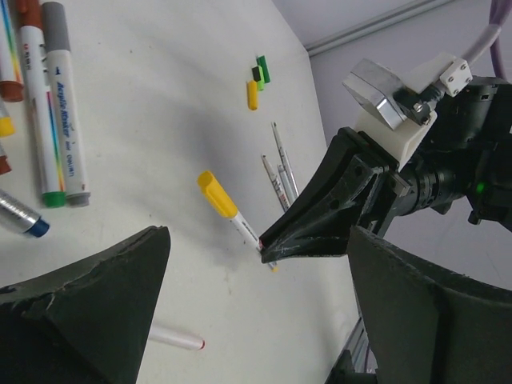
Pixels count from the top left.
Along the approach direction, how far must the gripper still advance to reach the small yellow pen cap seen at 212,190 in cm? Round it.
5 cm

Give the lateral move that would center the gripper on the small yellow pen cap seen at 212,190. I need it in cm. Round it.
Left by 3 cm

